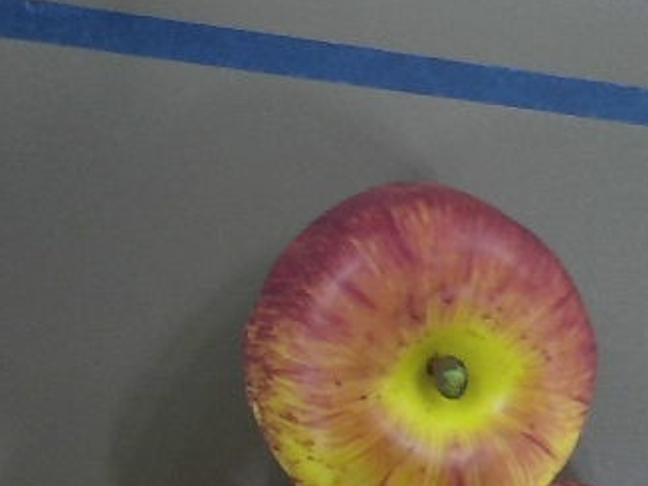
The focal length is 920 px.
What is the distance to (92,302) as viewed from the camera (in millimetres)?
220

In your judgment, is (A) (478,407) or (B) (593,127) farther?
(B) (593,127)

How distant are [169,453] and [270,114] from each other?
0.08 meters

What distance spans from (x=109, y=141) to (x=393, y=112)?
0.223 ft

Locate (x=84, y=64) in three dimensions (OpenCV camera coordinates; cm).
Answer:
(-5.6, -4.2, 21.9)

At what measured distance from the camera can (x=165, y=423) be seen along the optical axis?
22.1 centimetres

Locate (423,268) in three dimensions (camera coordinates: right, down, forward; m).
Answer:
(0.018, 0.005, 0.165)

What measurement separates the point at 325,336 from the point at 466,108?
0.279 feet

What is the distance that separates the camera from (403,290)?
0.542 ft

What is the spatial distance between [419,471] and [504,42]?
0.366 feet

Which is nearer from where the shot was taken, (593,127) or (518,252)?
(518,252)

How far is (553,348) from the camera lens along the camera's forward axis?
0.17 meters

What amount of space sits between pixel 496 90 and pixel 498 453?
94mm

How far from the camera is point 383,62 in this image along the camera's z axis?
221mm

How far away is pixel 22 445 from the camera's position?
0.22 meters

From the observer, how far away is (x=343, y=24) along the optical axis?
221 mm

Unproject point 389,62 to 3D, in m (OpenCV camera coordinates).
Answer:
(0.016, -0.044, 0.221)

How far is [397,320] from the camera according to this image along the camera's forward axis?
0.17 metres

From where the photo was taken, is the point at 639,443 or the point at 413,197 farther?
the point at 639,443

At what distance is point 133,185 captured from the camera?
0.722ft
